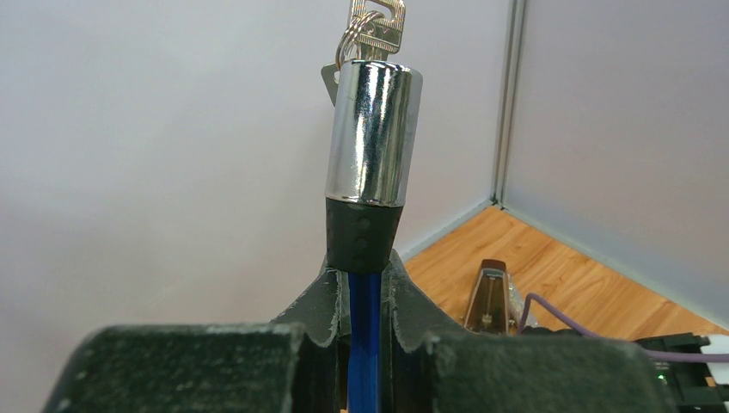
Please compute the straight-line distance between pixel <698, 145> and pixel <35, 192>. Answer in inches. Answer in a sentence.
distance from pixel <698, 145> to pixel <35, 192> is roughly 39.6 in
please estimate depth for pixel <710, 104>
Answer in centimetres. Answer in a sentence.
Along the camera's viewing axis, pixel <710, 104> is 61.0 cm out.
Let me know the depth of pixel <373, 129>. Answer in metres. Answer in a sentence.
Measured from the camera, pixel <373, 129> is 0.103 m away.
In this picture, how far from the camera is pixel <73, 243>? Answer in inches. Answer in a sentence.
The z-distance from the camera to pixel <73, 243> is 19.4 in.
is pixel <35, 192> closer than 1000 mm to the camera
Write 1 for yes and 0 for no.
1
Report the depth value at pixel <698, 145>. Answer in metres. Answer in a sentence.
The z-distance from the camera to pixel <698, 145> is 0.647 m.
